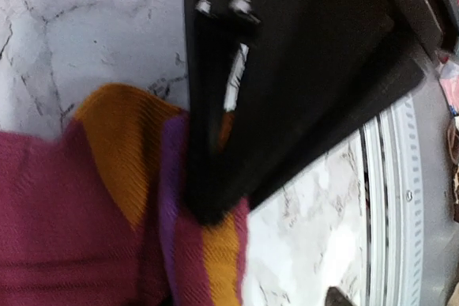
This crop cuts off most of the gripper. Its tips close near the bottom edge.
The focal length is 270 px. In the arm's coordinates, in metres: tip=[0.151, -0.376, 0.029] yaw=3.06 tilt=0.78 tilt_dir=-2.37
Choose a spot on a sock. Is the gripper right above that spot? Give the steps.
Sock: at (79, 257)
Going straight down, the gripper lands at: (230, 288)
Gap right in the image ≈ -0.062 m
Gap up in the image ≈ 0.020 m
Image right, in the arm's axes = (cos(yaw), sin(yaw)) = (cos(3.06), sin(3.06)) = (-0.997, 0.082)
Image up, in the arm's axes = (-sin(yaw), cos(yaw)) = (-0.082, -0.997)
Move = gap right × image right + gap up × image up = -0.062 × (-0.997, 0.082) + 0.020 × (-0.082, -0.997) = (0.060, -0.025) m
Target = tip + move = (0.151, -0.376) + (0.060, -0.025) = (0.211, -0.401) m
Distance to move = √(0.060² + (-0.025)²) = 0.065 m
Lined up (within 0.02 m)? 0.065 ≥ 0.02, so no
